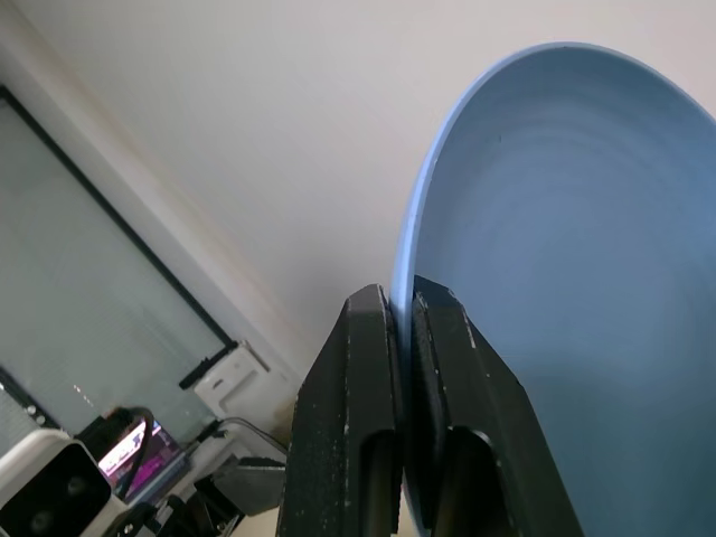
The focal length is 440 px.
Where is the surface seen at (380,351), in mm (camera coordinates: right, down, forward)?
(5, 13, 70)

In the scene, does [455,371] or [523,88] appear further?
[523,88]

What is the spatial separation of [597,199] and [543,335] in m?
0.056

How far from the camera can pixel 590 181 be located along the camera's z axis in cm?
15.3

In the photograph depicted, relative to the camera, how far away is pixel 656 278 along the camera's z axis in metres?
0.160

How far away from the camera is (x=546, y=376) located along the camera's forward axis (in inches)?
5.25

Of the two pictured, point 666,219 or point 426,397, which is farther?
point 666,219

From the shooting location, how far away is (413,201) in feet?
0.288

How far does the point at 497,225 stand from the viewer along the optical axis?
13.2cm

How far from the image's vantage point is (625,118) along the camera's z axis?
156 mm

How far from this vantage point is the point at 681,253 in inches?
6.50

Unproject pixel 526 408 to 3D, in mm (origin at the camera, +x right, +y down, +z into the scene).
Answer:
(25, 20, 64)

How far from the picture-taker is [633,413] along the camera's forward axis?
0.141 m

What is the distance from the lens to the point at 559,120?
145mm

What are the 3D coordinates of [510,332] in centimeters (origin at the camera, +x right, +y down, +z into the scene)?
(4.8, 1.9, 13.3)

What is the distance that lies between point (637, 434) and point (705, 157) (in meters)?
0.105

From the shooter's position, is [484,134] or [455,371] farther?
[484,134]

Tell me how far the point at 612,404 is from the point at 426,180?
104 mm

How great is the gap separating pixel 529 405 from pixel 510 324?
0.072 metres

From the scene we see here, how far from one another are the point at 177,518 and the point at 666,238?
0.800 ft

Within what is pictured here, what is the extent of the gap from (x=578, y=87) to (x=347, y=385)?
0.133m
